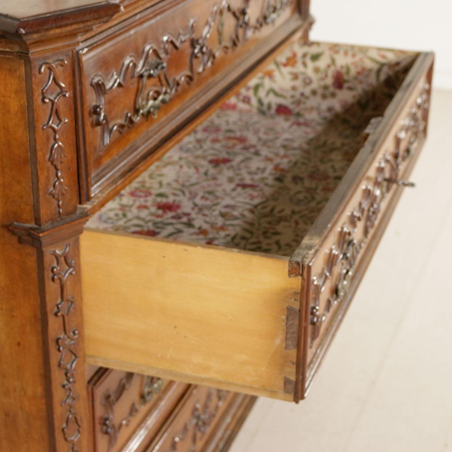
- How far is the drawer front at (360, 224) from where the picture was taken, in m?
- roughly 2.21 meters
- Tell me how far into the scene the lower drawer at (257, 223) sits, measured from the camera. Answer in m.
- roughly 2.31 meters
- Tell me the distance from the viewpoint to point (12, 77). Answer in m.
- roughly 1.65 meters
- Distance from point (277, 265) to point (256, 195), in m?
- roughly 0.64 meters
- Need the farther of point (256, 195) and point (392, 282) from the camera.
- point (392, 282)
